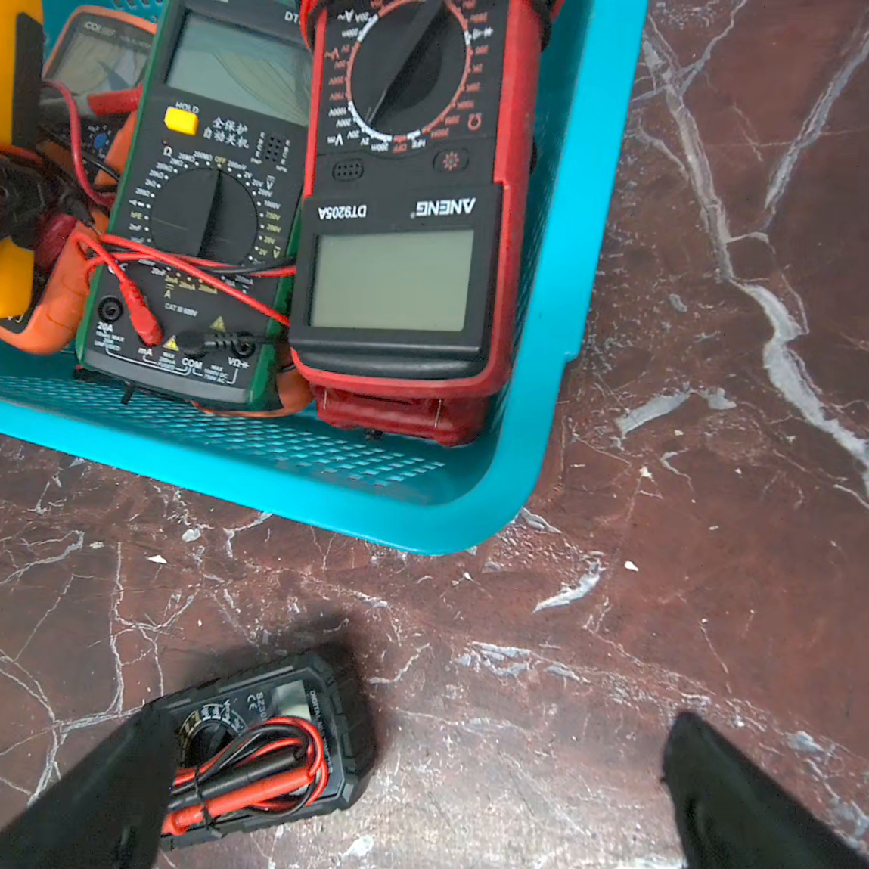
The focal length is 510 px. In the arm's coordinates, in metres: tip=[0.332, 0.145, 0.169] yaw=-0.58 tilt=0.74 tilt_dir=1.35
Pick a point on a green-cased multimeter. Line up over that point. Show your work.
Green-cased multimeter: pixel (200, 214)
Spot straight below the gripper: (511, 636)
Error right in the image ≈ -0.114 m
Error up in the image ≈ 0.165 m
Image right, in the arm's axes = (cos(yaw), sin(yaw)) = (cos(-0.58), sin(-0.58)) = (0.836, -0.548)
Image up, in the arm's axes = (-sin(yaw), cos(yaw)) = (0.548, 0.836)
Move = error right × image right + error up × image up = -0.114 × (0.836, -0.548) + 0.165 × (0.548, 0.836) = (-0.005, 0.200) m
Target = tip + move = (0.332, 0.145) + (-0.005, 0.200) = (0.327, 0.345) m
Length of the move = √((-0.005)² + 0.200²) = 0.200 m
Lined up before moving (within 0.02 m)? 0.200 ≥ 0.02, so no
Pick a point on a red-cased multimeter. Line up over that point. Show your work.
Red-cased multimeter: pixel (397, 221)
Spot straight below the gripper: (511, 636)
Error right in the image ≈ -0.025 m
Error up in the image ≈ 0.142 m
Image right, in the arm's axes = (cos(yaw), sin(yaw)) = (cos(-0.58), sin(-0.58)) = (0.836, -0.548)
Image up, in the arm's axes = (-sin(yaw), cos(yaw)) = (0.548, 0.836)
Move = error right × image right + error up × image up = -0.025 × (0.836, -0.548) + 0.142 × (0.548, 0.836) = (0.057, 0.132) m
Target = tip + move = (0.332, 0.145) + (0.057, 0.132) = (0.389, 0.277) m
Length of the move = √(0.057² + 0.132²) = 0.144 m
Lined up before moving (within 0.02 m)? 0.144 ≥ 0.02, so no
